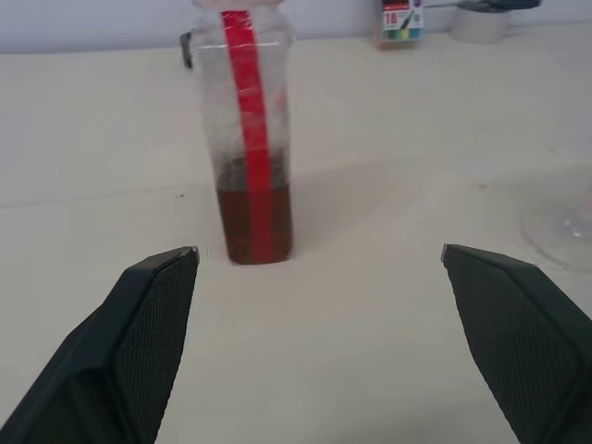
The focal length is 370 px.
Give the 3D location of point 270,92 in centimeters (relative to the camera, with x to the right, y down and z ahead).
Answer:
(-1.2, -5.9, 16.4)

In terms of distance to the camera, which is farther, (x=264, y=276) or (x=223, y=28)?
(x=264, y=276)

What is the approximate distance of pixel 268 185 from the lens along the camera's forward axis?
0.20 meters

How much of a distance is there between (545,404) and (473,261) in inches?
1.35

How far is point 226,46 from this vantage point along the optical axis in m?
0.15

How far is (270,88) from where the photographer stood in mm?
163

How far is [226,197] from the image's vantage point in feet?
0.66

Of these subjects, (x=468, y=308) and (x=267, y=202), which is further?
(x=267, y=202)

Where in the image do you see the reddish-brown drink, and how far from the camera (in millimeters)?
[256,222], 211 millimeters

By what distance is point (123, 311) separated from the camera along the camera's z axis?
64mm

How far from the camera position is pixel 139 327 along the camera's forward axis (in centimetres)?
6.4

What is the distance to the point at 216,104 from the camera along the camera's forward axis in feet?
0.54

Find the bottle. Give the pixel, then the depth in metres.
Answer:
(245, 138), 0.177 metres

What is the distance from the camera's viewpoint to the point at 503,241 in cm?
24.9

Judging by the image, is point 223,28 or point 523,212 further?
point 523,212

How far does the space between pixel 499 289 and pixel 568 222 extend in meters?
0.24

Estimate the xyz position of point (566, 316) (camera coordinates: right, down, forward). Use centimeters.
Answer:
(4.8, 1.7, 6.3)

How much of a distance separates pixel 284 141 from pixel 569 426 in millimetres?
155

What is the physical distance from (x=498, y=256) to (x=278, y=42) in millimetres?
122
